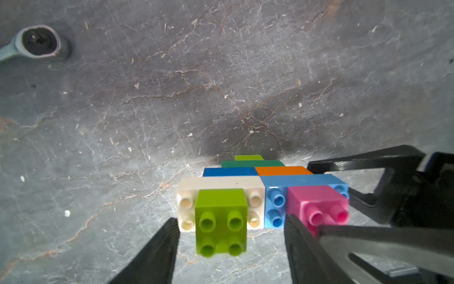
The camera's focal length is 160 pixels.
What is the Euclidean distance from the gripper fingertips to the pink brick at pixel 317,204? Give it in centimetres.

5.8 cm

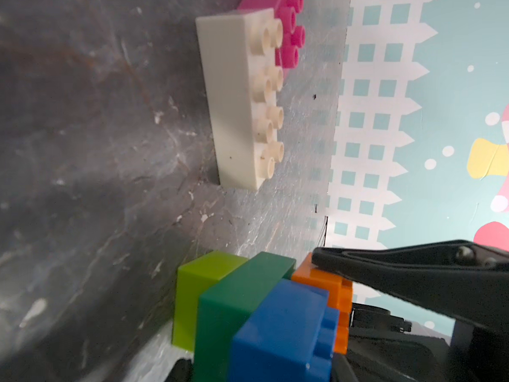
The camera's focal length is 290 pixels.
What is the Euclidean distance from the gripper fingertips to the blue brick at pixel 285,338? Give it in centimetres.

2.3 cm

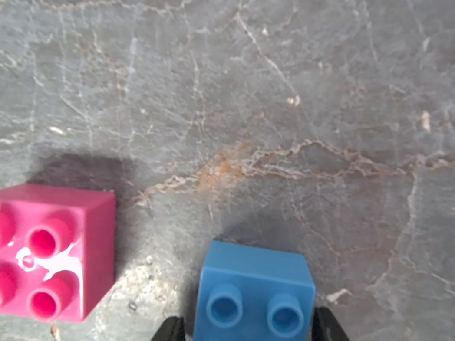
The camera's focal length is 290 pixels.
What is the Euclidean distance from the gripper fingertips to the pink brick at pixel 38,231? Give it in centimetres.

6.8 cm

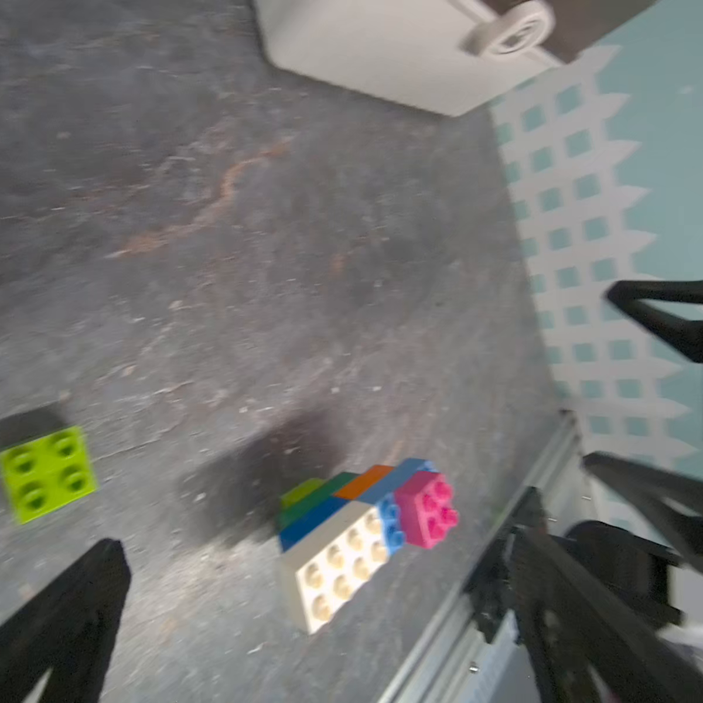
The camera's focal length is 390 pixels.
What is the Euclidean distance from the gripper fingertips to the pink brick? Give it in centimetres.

16.9 cm

